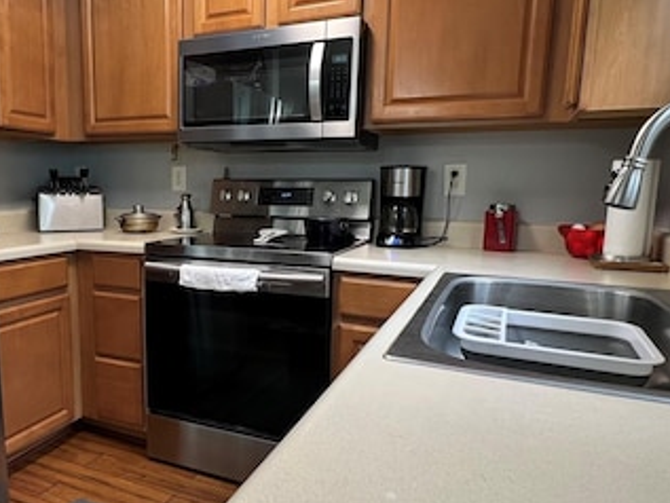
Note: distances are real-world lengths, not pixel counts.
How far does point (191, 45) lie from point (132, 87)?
36 centimetres

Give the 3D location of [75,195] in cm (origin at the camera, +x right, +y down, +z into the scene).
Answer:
(-117, -25, 222)

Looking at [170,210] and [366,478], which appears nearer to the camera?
[366,478]

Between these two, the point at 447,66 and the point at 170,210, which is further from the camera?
the point at 170,210

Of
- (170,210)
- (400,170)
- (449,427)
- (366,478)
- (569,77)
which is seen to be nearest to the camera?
(366,478)

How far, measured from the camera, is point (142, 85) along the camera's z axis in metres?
2.12

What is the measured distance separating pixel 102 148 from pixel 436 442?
2.52m

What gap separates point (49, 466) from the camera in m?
1.84

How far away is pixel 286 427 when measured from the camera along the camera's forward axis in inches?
72.0

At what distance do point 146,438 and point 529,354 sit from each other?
63.9 inches

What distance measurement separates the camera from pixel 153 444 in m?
1.95

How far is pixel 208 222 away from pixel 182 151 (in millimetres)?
364

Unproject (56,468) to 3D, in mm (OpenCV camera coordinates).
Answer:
(-1060, 822, 1835)

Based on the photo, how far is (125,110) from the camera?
2155 mm

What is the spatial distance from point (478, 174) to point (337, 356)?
0.93m

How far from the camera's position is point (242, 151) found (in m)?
2.36

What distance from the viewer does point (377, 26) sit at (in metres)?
1.89

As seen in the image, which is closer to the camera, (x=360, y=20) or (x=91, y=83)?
(x=360, y=20)

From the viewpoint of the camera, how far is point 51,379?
1882mm

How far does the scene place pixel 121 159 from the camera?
2.54 m

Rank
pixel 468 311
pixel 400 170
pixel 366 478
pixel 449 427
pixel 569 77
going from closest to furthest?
pixel 366 478 → pixel 449 427 → pixel 468 311 → pixel 569 77 → pixel 400 170

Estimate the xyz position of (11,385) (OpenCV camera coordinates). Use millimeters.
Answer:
(-1145, 475, 1691)

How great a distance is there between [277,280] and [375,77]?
78 centimetres
